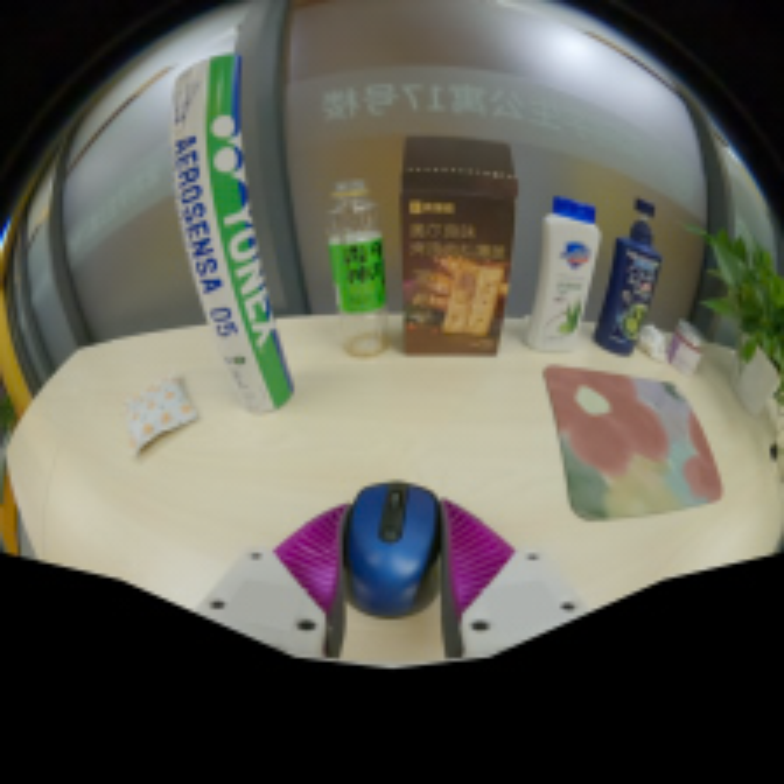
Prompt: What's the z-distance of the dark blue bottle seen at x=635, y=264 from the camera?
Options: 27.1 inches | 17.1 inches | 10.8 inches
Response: 10.8 inches

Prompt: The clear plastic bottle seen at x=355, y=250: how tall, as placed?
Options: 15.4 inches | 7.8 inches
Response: 7.8 inches

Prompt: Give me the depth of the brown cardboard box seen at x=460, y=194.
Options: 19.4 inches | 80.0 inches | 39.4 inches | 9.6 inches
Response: 9.6 inches

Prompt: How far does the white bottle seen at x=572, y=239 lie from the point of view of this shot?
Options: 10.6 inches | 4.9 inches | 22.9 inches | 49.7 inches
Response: 10.6 inches

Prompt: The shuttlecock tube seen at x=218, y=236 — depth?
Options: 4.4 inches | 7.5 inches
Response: 7.5 inches

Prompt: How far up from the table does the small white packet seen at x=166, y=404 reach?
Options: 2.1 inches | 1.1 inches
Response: 1.1 inches

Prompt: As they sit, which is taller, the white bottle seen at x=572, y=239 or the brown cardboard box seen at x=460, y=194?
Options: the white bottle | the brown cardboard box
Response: the brown cardboard box

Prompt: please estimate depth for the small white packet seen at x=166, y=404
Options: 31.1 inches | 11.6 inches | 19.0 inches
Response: 11.6 inches

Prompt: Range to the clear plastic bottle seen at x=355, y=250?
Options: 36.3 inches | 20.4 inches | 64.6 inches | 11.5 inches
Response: 11.5 inches

